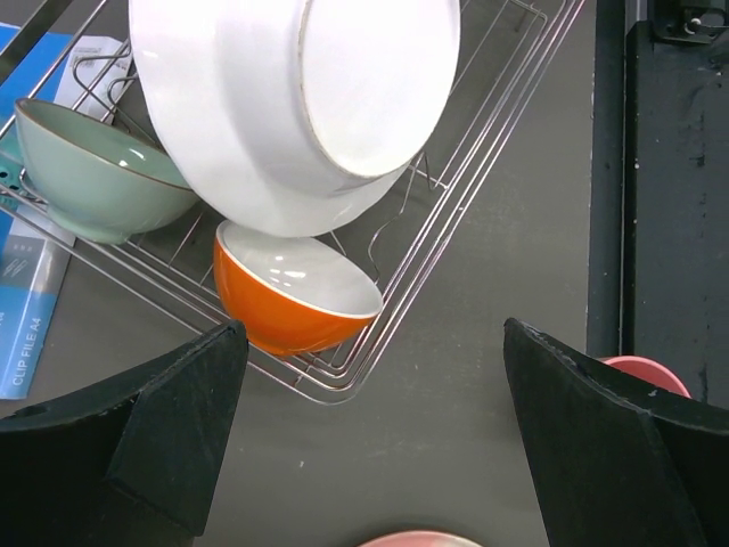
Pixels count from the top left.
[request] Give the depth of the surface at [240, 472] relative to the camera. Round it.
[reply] Approx. 0.35 m.
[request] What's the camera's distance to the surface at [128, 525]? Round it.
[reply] Approx. 0.08 m.
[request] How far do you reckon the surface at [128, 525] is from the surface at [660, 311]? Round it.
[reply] Approx. 0.42 m.
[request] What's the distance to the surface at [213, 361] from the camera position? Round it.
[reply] Approx. 0.12 m.
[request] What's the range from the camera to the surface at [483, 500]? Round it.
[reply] Approx. 0.35 m.
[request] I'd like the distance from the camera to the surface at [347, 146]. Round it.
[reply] Approx. 0.21 m.
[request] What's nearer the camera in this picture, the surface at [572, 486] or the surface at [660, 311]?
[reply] The surface at [572, 486].
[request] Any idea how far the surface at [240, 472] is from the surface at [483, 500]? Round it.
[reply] Approx. 0.19 m.
